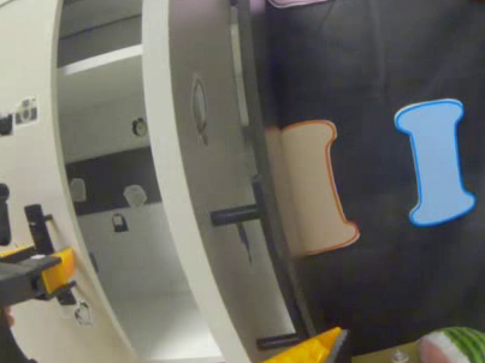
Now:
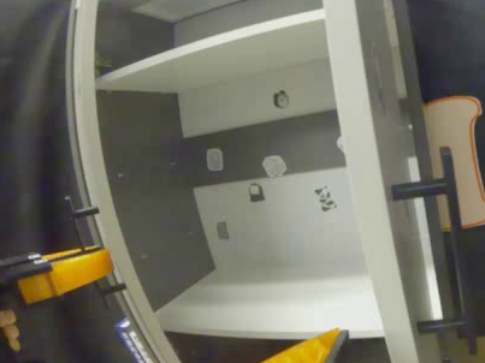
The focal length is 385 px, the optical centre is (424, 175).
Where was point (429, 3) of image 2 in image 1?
[287, 27]
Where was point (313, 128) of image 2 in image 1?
hidden
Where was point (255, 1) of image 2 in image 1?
[123, 24]
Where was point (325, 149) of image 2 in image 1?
hidden
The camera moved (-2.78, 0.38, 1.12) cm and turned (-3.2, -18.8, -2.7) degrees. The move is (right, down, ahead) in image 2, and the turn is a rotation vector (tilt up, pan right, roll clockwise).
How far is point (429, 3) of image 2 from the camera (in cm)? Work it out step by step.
In image 1: (287, 27)
Lens distortion: too large to triangulate
Depth ~ 57.2 cm
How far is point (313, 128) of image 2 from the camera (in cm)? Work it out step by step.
In image 1: hidden, so can't triangulate
Depth ~ 62.5 cm
